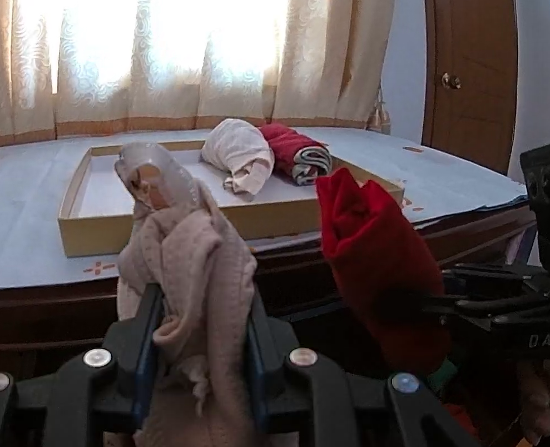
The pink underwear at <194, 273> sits 9.7 cm from the camera.
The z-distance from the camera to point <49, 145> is 50.5 cm.
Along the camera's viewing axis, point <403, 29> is 84.9 cm out.
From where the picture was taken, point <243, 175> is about 31.5 cm away.
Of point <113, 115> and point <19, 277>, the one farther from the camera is point <113, 115>.
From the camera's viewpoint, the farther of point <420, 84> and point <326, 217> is point <420, 84>.
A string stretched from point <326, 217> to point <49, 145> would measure 55.5 cm.
